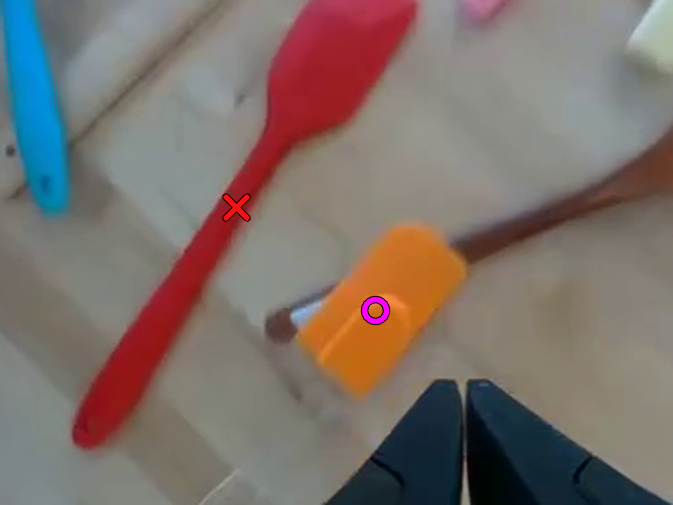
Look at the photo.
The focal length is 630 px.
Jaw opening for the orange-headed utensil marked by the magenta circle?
approx. 32 mm
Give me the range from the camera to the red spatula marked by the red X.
approx. 235 mm
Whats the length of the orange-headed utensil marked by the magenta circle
approx. 62 mm
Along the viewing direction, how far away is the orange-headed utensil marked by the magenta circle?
approx. 212 mm
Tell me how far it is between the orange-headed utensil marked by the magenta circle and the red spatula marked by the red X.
approx. 70 mm
